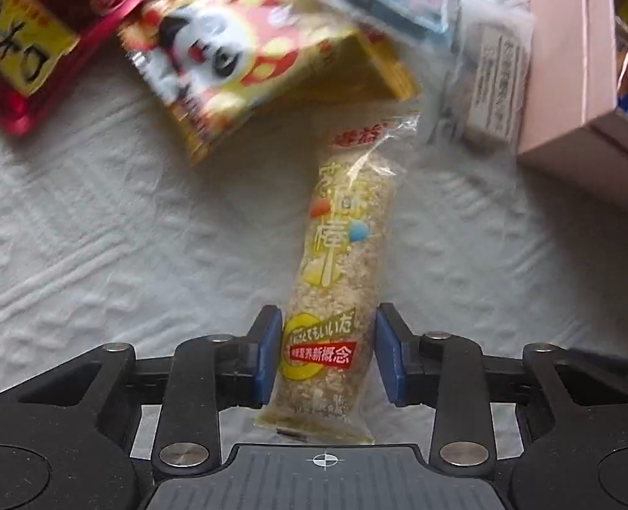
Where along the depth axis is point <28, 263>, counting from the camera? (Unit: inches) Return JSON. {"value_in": 6.2}
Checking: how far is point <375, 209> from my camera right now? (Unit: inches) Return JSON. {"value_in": 5.9}
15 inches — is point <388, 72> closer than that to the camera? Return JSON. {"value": true}
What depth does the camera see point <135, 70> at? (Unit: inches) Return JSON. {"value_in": 6.8}
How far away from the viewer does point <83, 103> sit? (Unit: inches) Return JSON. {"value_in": 6.6}
